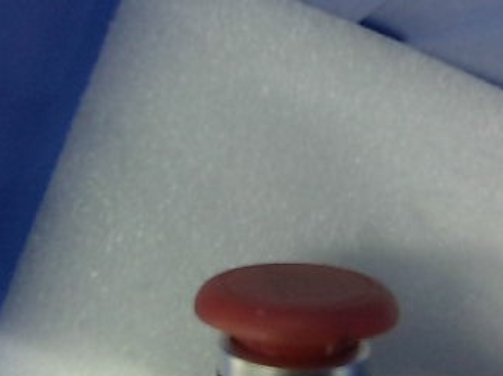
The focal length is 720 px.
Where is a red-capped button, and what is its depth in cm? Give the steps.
Location: (288, 312)
Opposite edges: (199, 315), (397, 315)
Span in the image = 397 - 199 = 198 px
Actual span ~ 3.9 cm
Distance = focal length * actual span / span in the image = 720 * 3.9 / 198 = 14.2 cm
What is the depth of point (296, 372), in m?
0.135
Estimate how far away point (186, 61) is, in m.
0.165
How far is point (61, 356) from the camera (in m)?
0.177
